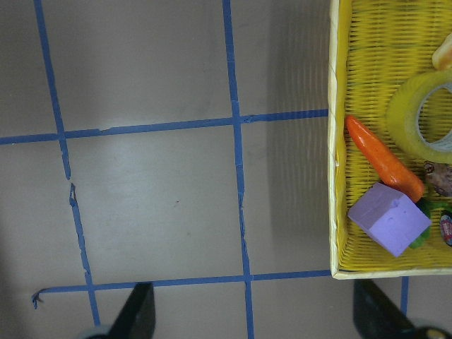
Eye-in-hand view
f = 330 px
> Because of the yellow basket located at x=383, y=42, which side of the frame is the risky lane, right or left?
right
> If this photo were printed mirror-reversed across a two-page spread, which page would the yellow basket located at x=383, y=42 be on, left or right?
left
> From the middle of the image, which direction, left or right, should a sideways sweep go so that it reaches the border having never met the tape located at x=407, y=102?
left
